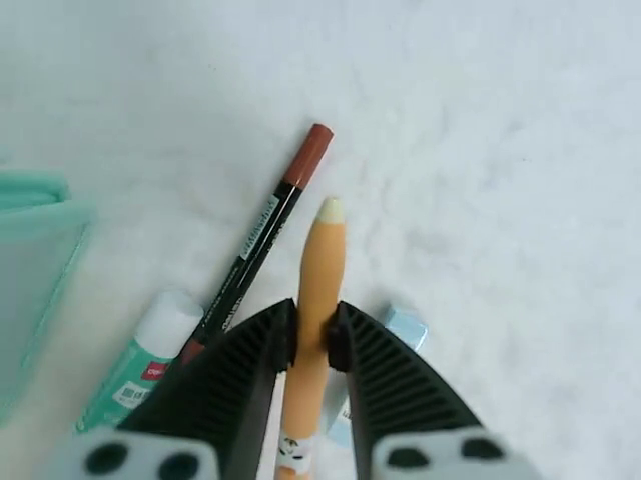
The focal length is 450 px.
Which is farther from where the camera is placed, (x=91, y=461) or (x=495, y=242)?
(x=495, y=242)

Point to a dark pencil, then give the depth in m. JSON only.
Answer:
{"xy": [262, 232], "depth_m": 0.176}

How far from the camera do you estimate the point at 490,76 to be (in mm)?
171

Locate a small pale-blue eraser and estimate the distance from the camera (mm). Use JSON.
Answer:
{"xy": [403, 323], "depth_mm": 172}

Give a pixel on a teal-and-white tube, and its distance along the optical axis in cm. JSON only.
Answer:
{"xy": [135, 374], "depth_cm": 17.9}

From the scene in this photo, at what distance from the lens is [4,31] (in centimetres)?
17.9

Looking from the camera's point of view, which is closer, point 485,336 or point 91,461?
point 91,461

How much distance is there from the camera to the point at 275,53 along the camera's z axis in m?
0.17

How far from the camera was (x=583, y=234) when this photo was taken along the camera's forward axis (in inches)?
6.99

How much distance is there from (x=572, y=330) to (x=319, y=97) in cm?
13.8

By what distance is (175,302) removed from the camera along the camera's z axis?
187 mm

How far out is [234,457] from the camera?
8.0cm

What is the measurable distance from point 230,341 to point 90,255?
11.1 cm

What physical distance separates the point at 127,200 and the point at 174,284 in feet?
0.13

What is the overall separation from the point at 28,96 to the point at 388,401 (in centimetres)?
18.5

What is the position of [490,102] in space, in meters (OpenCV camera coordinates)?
(0.061, -0.053, 0.172)

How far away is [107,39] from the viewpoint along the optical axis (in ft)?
0.58

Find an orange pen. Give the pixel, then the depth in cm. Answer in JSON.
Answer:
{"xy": [317, 262], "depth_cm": 12.5}

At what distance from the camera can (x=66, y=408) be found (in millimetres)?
202

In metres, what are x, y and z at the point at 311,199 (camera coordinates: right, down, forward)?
(-0.007, -0.017, 0.182)
